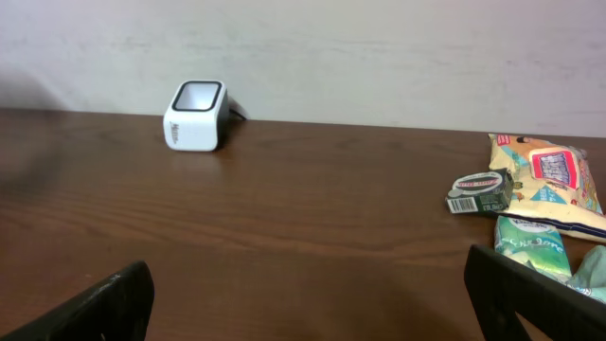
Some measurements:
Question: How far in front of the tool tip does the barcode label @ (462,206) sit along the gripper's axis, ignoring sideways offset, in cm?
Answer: 24.0 cm

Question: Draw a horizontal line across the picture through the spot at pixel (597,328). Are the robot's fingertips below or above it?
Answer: above

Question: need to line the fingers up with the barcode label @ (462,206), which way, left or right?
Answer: right

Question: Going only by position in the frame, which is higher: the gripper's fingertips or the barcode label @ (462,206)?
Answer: the barcode label @ (462,206)

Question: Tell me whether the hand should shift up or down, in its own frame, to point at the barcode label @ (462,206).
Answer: down

